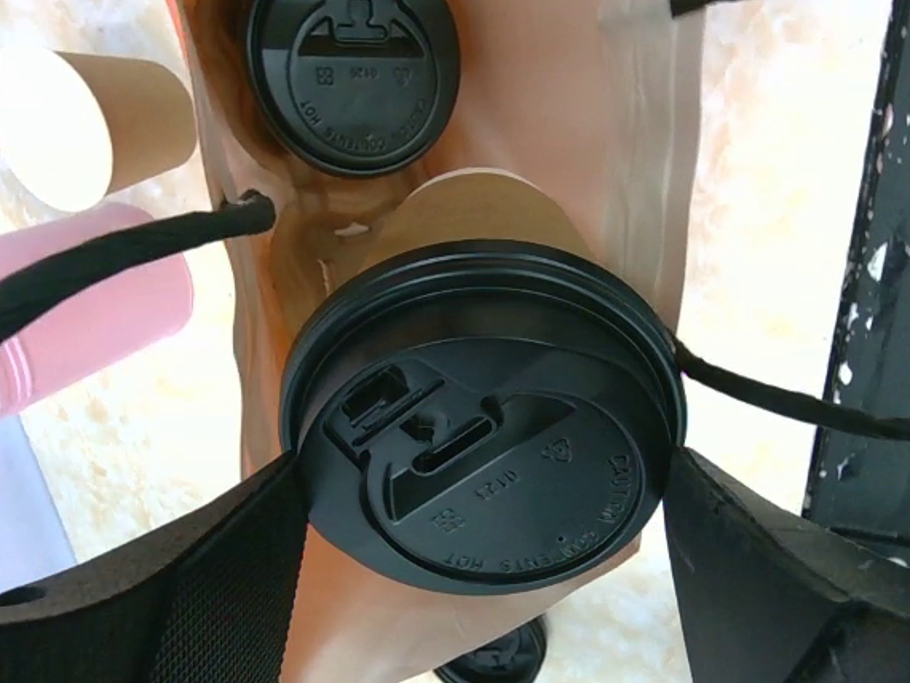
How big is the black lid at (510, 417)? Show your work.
True size ≈ 8.1 cm
Edge pixels: (283, 417), (682, 417)
Size in the image = 682 − 283 = 399 px
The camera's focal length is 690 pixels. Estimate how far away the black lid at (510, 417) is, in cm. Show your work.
Distance = focal length × true size ÷ size in the image = 690 × 8.1 ÷ 399 = 14.0 cm
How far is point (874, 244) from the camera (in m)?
0.333
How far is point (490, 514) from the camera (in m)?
0.150
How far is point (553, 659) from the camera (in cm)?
54.0
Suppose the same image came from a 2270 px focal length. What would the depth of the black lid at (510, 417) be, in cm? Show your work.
Distance = focal length × true size ÷ size in the image = 2270 × 8.1 ÷ 399 = 46.1 cm
